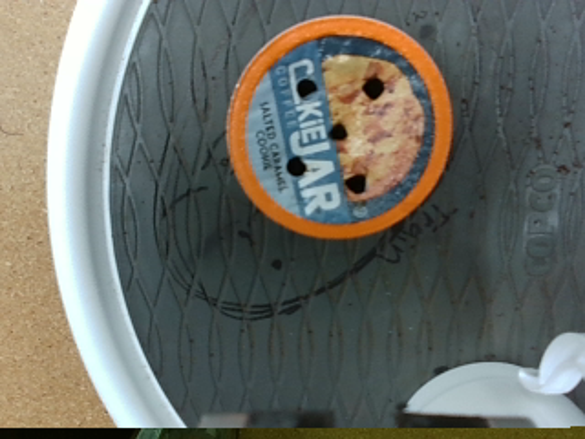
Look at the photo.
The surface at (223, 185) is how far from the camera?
174mm.
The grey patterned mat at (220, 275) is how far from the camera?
181mm.
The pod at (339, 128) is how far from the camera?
130mm.
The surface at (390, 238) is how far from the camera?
178mm.
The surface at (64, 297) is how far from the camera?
173mm.
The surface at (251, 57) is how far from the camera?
164mm.
